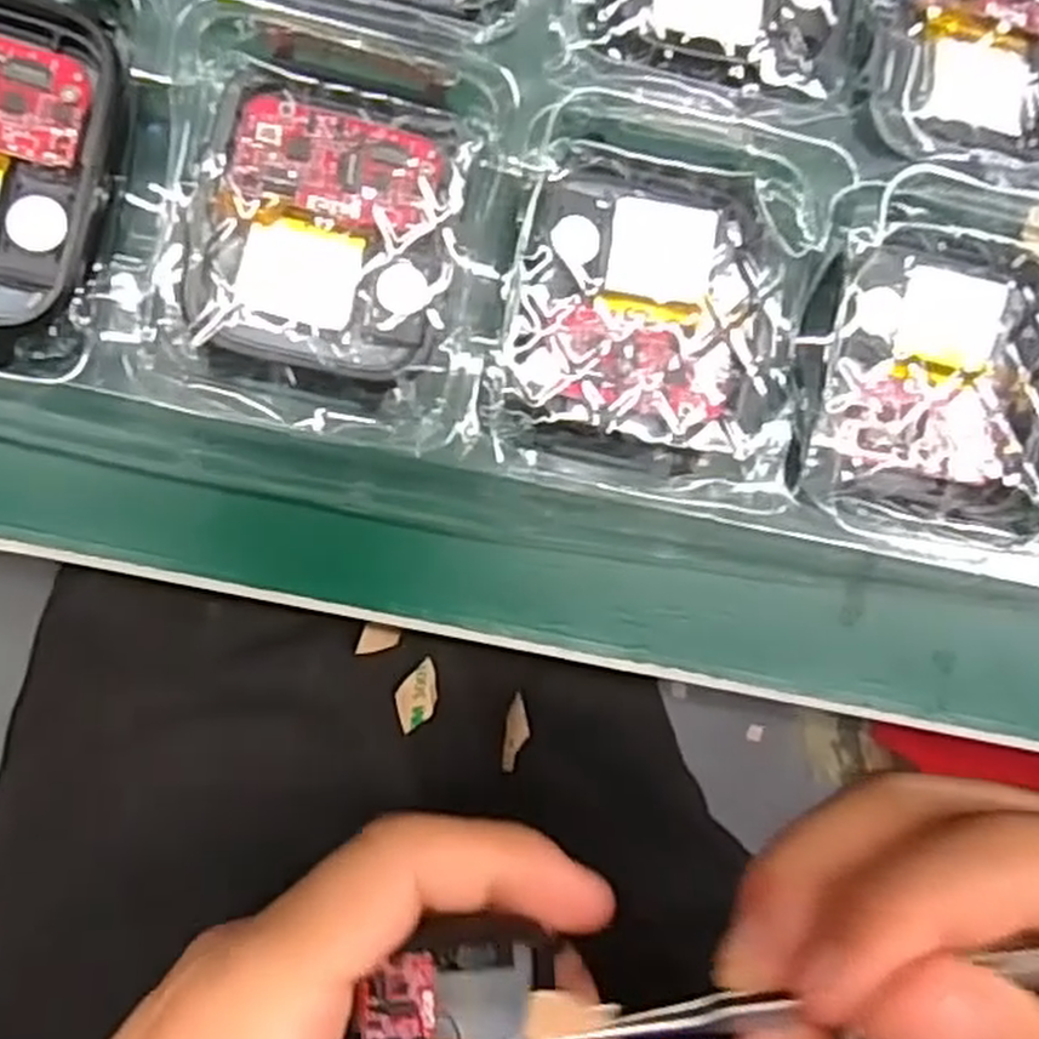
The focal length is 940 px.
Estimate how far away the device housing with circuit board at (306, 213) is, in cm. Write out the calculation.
Edge pixels: (349, 90), (292, 372)
True size ≈ 4.1 cm
Apparent size = √((349 - 292)² + (372 - 90)²) = 288 px
Depth = focal length × true size / apparent size = 940 × 4.1 / 288 = 13.4 cm
